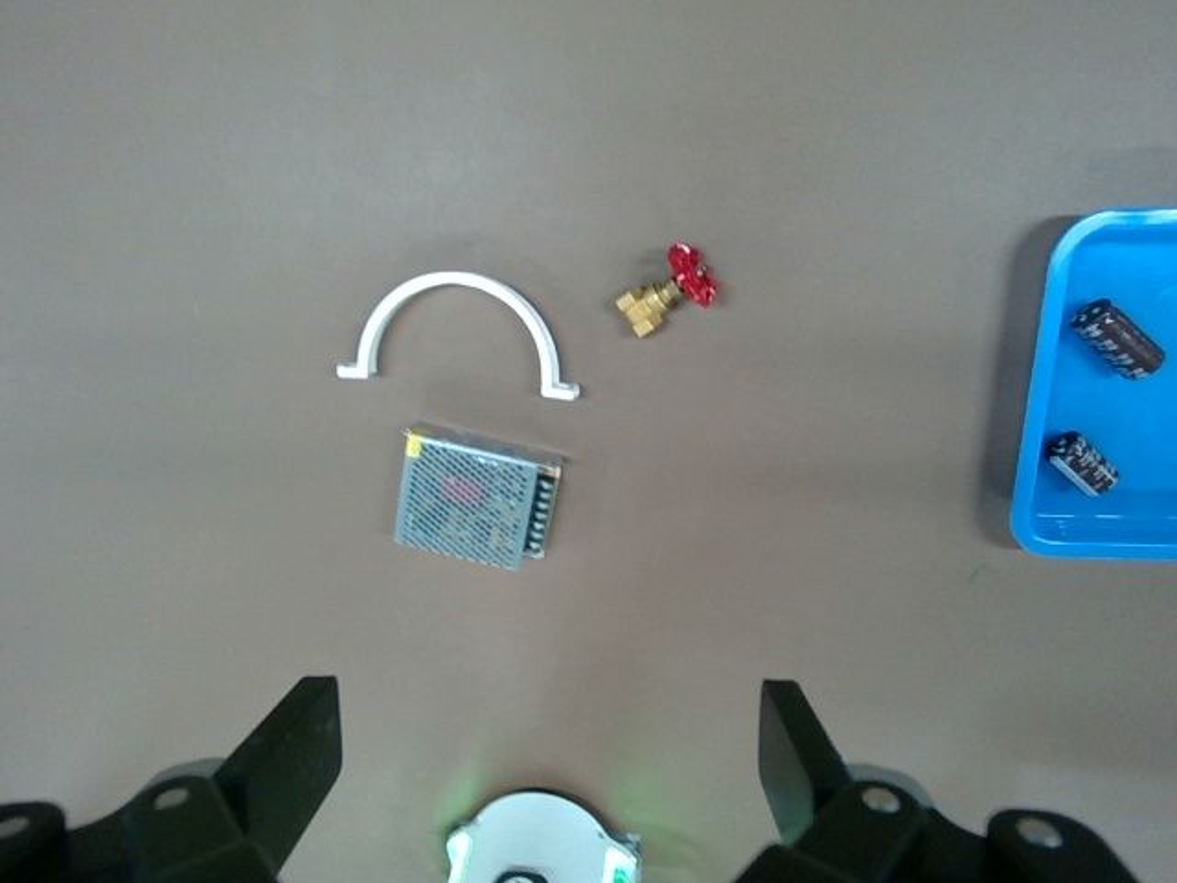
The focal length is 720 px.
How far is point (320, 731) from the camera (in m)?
0.142
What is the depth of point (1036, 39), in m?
0.495
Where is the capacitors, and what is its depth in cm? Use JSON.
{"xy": [1119, 337], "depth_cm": 51.5}
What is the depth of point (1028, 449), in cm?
54.1
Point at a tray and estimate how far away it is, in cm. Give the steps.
Pixel: (1141, 412)
Edges: (1093, 214), (1093, 558)
Span in the image = 558 - 214 = 344 px
True span ≈ 26.4 cm
Distance = focal length × true span / span in the image = 720 × 26.4 / 344 = 55.3 cm
